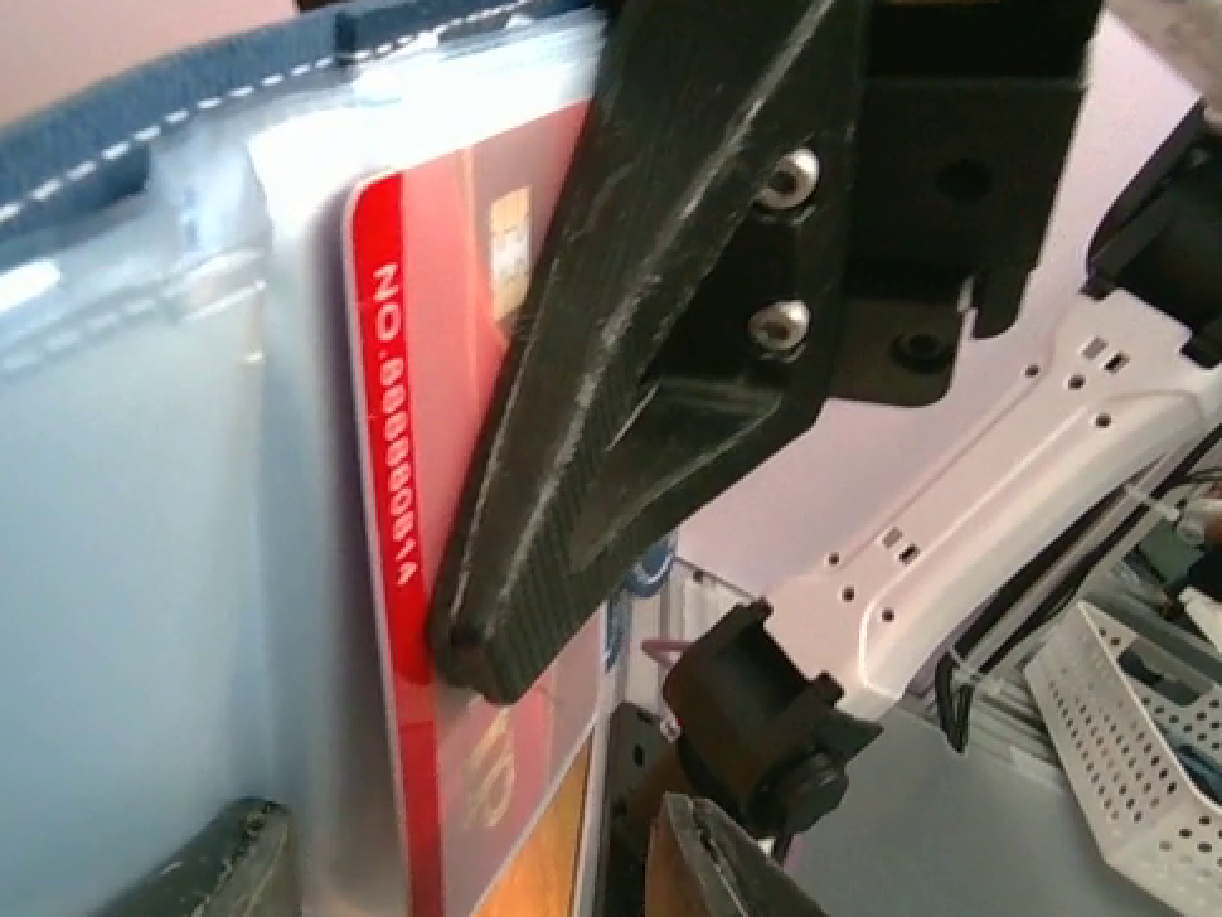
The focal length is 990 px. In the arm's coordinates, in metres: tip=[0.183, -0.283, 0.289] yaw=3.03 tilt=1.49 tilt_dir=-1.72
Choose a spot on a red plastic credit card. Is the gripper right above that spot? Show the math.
Red plastic credit card: pixel (442, 233)
Going straight down, the gripper lands at: (446, 890)
Offset right in the image ~ -0.026 m
Offset up in the image ~ 0.011 m
Image right, in the arm's axes = (cos(yaw), sin(yaw)) = (cos(3.03), sin(3.03)) = (-0.994, 0.111)
Image up, in the arm's axes = (-sin(yaw), cos(yaw)) = (-0.111, -0.994)
Move = offset right * image right + offset up * image up = -0.026 * (-0.994, 0.111) + 0.011 * (-0.111, -0.994) = (0.025, -0.014) m
Target = tip + move = (0.183, -0.283) + (0.025, -0.014) = (0.208, -0.297) m
Length of the move = sqrt(0.025**2 + (-0.014)**2) = 0.029 m
Lined up (within 0.02 m)? 0.029 >= 0.02, so no
